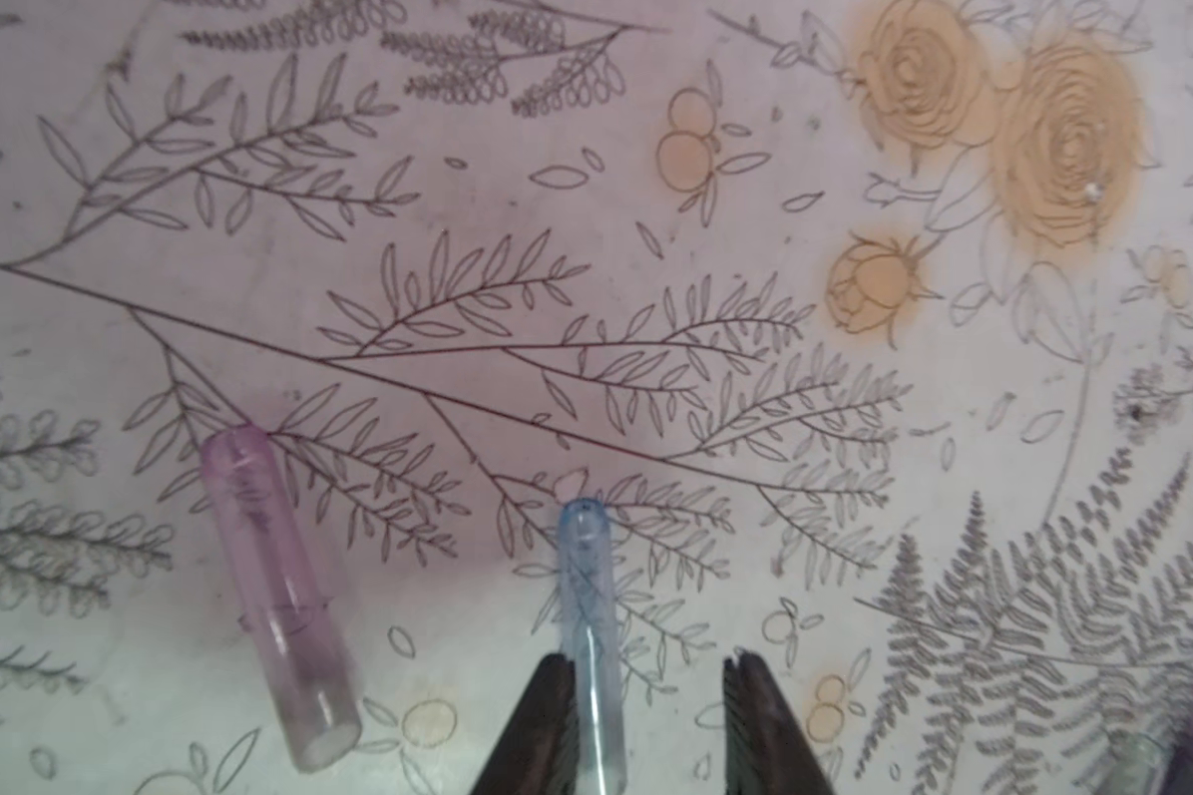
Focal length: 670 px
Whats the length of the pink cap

2 inches

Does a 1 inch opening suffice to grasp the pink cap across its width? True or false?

True

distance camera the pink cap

4 inches

